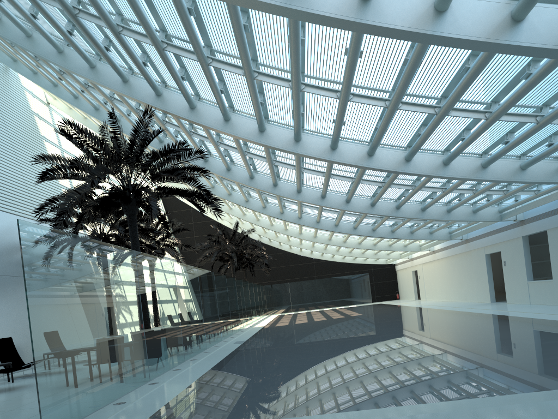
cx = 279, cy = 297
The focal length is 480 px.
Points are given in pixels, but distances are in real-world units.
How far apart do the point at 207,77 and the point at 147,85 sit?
333 cm

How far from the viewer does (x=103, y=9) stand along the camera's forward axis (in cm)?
873

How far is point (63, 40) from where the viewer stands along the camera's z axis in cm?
1260

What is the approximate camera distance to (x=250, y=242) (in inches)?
1255

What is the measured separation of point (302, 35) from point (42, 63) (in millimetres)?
12077

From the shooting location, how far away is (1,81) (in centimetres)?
2070

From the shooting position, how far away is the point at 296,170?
15.2 meters

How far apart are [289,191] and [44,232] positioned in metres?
13.0

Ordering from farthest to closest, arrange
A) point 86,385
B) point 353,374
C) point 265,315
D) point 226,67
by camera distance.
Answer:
point 265,315
point 226,67
point 353,374
point 86,385

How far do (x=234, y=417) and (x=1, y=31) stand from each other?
12796 mm

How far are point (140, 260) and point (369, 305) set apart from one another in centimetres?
3071

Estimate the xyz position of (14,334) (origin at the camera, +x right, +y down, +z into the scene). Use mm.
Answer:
(-8632, 1178, 15501)

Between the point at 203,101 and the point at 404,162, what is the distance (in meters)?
5.45

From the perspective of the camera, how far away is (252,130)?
12.3 metres

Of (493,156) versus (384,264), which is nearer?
(493,156)

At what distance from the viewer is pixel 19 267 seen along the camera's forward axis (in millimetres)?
17134

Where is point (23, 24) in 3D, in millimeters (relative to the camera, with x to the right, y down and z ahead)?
(-6542, -6992, 12149)

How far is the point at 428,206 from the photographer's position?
17.2 metres

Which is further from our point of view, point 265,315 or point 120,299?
point 265,315

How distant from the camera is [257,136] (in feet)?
40.3

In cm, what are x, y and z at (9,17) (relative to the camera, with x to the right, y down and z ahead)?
(-663, -689, 1169)

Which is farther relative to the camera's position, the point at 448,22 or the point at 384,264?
the point at 384,264

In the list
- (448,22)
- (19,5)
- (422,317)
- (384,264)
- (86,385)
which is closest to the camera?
(448,22)
